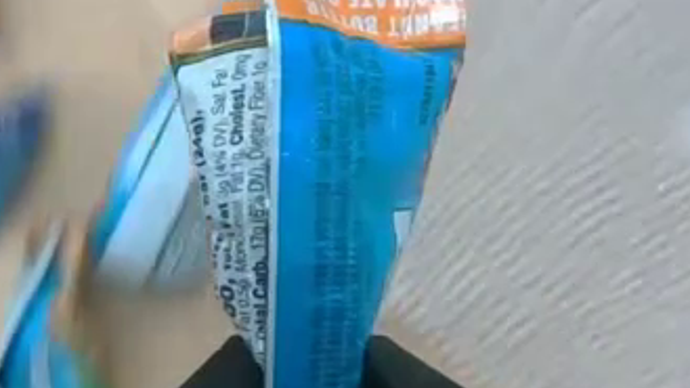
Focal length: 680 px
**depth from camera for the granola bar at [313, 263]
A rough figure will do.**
The granola bar at [313, 263] sits about 9 centimetres away.

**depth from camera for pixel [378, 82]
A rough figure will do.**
Pixel [378, 82] sits about 9 centimetres away.

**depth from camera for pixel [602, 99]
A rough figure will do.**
Pixel [602, 99] sits about 19 centimetres away.

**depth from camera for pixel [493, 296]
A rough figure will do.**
Pixel [493, 296] sits about 18 centimetres away.

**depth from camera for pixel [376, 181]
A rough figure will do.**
Pixel [376, 181] sits about 9 centimetres away.

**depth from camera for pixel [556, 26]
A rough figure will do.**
Pixel [556, 26] sits about 19 centimetres away.

